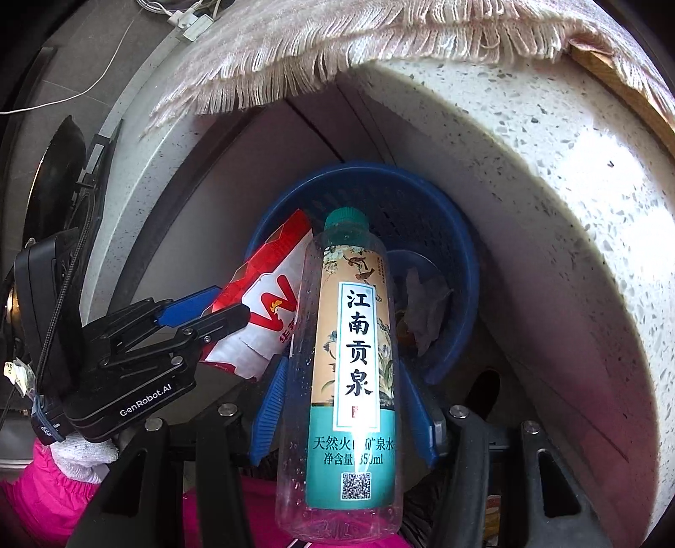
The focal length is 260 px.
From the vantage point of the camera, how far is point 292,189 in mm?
269

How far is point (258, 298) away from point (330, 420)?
101 millimetres

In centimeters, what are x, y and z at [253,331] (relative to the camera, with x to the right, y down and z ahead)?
(-5.5, 2.5, 15.7)

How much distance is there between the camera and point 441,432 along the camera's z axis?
66 mm

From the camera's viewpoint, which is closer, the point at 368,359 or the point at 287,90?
the point at 368,359

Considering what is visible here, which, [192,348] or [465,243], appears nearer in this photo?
[192,348]

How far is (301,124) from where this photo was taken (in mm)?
241

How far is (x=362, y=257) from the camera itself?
0.117m

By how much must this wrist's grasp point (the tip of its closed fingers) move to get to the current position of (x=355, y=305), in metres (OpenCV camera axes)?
(0.005, -0.031, -0.025)

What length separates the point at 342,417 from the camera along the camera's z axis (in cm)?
8.5

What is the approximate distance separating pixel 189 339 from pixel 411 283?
0.338 m

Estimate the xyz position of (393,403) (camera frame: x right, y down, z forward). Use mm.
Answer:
(21, 44, 93)

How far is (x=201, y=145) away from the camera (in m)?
0.187

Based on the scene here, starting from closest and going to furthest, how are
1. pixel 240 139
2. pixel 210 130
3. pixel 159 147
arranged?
pixel 159 147, pixel 210 130, pixel 240 139

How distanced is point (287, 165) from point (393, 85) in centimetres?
22.9

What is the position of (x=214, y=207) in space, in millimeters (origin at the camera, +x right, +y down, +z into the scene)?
(-148, -99, 268)

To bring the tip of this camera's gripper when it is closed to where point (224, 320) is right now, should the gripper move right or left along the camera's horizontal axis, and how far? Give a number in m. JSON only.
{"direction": "left", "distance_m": 0.067}

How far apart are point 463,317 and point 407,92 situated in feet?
0.566

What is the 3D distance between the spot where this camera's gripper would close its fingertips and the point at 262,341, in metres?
0.061

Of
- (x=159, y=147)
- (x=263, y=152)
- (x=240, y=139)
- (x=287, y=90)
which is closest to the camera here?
(x=287, y=90)

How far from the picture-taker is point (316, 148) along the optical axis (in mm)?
277

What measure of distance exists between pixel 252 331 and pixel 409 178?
0.190 metres

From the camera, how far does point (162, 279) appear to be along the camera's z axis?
29.6cm

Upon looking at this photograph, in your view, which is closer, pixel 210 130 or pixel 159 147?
pixel 159 147

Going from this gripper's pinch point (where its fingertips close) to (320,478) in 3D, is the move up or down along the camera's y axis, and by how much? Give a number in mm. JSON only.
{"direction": "down", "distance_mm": 30}

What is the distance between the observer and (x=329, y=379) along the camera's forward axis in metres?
0.092

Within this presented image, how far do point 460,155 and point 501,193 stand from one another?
21 millimetres
